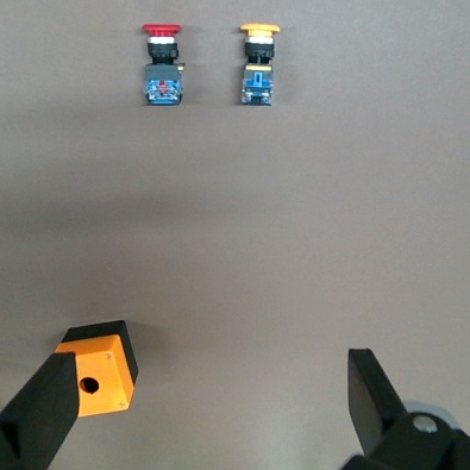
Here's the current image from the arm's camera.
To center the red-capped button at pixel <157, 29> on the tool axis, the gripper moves 6.8cm left and 18.1cm up.
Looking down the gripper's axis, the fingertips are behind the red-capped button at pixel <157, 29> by 29.8cm.
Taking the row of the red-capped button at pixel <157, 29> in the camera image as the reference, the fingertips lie below it.
